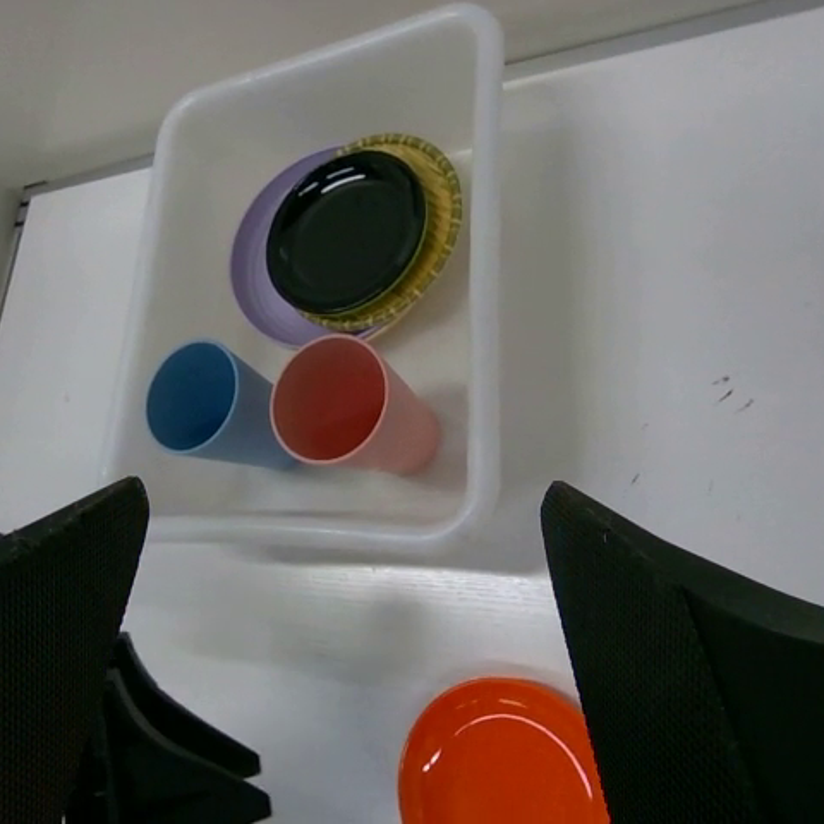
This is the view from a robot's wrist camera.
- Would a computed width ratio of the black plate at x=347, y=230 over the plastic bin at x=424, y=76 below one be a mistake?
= no
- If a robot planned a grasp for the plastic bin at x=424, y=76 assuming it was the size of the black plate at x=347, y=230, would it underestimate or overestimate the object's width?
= underestimate
